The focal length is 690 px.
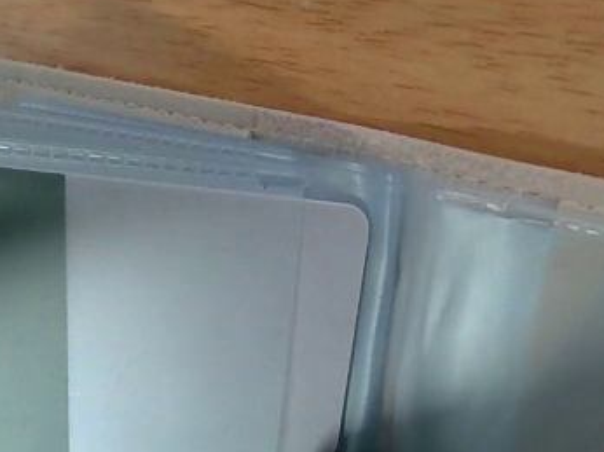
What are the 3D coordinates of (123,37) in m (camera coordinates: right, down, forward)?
(-0.027, -0.029, 0.109)

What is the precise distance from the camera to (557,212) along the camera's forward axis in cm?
7.3

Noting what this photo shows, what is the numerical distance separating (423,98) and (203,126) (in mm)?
34

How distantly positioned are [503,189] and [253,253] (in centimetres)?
3.1

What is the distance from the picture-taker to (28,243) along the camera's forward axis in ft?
0.269

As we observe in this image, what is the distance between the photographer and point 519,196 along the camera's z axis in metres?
0.075

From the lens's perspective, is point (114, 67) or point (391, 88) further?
point (114, 67)

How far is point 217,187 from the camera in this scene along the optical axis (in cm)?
8.2

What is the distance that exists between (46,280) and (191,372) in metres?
0.021

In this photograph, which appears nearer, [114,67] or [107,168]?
[107,168]

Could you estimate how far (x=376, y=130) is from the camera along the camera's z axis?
0.086 m

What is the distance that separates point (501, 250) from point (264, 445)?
0.041m

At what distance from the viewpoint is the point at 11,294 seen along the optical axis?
0.084m

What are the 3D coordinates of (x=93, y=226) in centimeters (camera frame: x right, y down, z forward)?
(-2.4, 0.0, 8.2)

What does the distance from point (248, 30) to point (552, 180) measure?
0.151 ft

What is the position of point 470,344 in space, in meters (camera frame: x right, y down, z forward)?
(0.020, 0.014, 0.081)

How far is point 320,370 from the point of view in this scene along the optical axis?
0.290ft

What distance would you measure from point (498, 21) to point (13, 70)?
88 mm

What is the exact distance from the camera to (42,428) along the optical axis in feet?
0.292

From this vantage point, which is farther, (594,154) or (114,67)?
(114,67)

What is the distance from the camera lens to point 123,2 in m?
0.107
